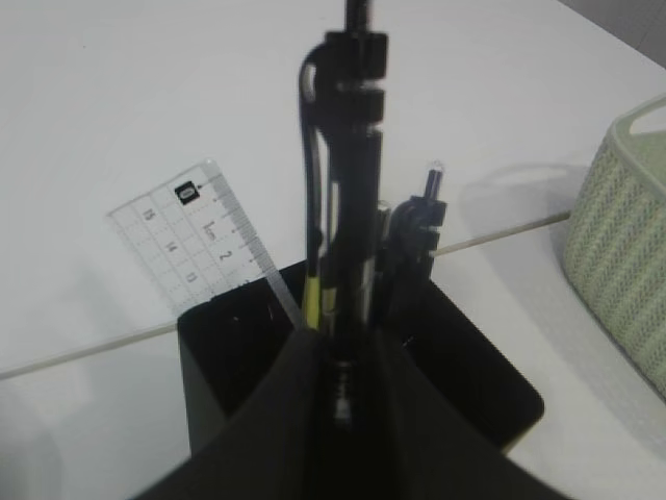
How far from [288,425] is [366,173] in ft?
0.145

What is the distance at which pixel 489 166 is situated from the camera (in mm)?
387

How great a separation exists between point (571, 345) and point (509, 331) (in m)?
0.034

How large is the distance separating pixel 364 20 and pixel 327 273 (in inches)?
1.79

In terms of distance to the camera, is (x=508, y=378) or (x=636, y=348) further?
(x=636, y=348)

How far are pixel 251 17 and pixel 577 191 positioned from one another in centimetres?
33.6

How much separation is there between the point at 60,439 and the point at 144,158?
0.182 meters

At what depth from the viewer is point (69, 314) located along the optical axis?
24.7 centimetres

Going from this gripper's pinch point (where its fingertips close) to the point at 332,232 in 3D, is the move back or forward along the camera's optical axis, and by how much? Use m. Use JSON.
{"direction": "back", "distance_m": 0.025}

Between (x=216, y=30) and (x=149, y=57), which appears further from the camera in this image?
(x=216, y=30)

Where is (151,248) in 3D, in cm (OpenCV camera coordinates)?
(-4.6, 0.4, 12.9)

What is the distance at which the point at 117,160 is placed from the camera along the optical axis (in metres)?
0.327

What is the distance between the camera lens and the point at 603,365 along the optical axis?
10.76 inches

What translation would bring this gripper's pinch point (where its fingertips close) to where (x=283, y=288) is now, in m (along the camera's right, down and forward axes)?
(-0.017, -0.016, 0.026)

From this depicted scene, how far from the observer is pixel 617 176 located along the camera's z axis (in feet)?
0.834

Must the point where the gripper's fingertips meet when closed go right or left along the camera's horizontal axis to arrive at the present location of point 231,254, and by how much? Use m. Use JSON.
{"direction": "left", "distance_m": 0.030}

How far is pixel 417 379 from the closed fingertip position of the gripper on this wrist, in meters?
0.029

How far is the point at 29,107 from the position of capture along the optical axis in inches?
13.86

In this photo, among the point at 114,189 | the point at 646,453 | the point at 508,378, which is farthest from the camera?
the point at 114,189

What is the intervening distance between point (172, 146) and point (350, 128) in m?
0.284

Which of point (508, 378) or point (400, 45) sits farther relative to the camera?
point (400, 45)

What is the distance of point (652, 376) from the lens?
26.1 centimetres

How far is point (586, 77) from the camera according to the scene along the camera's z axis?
1.701 ft

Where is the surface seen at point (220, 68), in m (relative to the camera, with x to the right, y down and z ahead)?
(-0.094, -0.136, 0.426)

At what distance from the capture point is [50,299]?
0.250 meters

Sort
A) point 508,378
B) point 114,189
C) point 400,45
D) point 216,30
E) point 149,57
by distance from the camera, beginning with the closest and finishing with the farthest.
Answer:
point 508,378 < point 114,189 < point 149,57 < point 216,30 < point 400,45

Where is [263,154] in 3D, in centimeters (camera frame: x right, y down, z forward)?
(-4.9, -5.4, 35.5)
